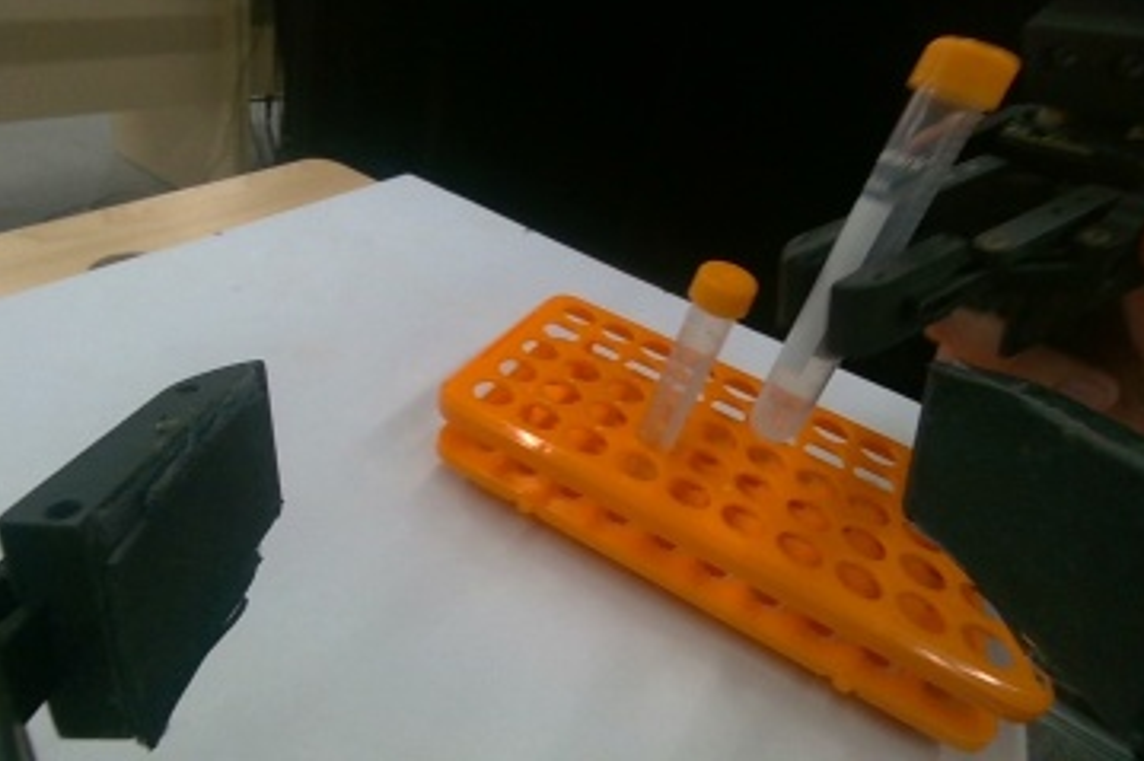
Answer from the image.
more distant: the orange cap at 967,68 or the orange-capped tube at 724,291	The orange-capped tube
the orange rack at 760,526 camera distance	26.6 centimetres
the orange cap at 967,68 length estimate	2.1 centimetres
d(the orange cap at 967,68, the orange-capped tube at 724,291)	9.3 centimetres
